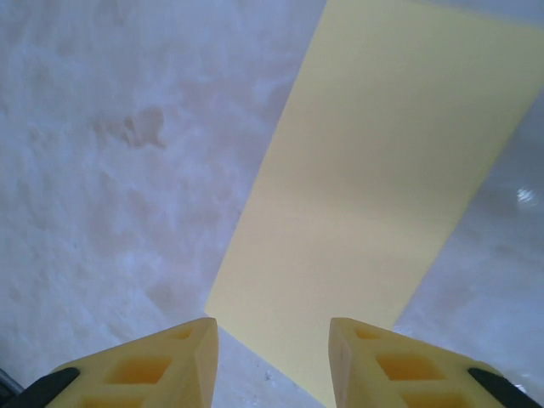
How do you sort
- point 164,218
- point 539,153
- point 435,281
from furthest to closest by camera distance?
point 164,218
point 435,281
point 539,153

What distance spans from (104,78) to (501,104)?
9.61 inches

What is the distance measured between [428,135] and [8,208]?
0.38 meters

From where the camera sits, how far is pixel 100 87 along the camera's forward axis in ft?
0.80

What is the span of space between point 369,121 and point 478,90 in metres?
0.04

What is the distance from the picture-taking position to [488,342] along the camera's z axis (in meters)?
0.14

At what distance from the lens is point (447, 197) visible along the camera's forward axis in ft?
0.46

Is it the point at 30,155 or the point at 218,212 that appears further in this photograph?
the point at 30,155

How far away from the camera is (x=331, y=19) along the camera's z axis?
0.514ft

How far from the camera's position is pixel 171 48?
207 millimetres

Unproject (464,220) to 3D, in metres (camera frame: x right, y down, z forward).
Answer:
(0.080, 0.005, 0.137)

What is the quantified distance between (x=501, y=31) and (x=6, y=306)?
1.514 ft

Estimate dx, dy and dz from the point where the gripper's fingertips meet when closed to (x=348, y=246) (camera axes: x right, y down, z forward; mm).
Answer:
(36, -17, 69)

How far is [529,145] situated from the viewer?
0.12 m

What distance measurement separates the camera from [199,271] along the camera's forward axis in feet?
0.69

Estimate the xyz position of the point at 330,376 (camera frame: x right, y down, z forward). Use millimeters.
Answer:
(30, 87, 172)

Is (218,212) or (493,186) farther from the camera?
(218,212)

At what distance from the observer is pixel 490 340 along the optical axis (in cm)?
13.6

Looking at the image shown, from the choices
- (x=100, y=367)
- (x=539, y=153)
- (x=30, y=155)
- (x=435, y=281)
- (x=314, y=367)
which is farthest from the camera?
(x=30, y=155)

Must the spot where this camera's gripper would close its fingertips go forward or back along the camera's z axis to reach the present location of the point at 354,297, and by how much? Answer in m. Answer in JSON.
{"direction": "forward", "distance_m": 0.069}

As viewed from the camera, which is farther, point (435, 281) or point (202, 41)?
point (202, 41)

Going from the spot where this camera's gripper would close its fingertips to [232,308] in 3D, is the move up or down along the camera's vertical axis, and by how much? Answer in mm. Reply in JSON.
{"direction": "down", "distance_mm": 25}

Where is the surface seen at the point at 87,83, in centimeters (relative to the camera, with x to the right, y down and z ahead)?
(-13.9, -9.4, 25.0)

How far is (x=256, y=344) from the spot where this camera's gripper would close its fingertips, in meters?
0.11

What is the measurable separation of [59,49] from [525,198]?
32.5cm

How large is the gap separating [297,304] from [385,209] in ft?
0.23

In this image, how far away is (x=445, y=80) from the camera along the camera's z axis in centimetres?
13.6
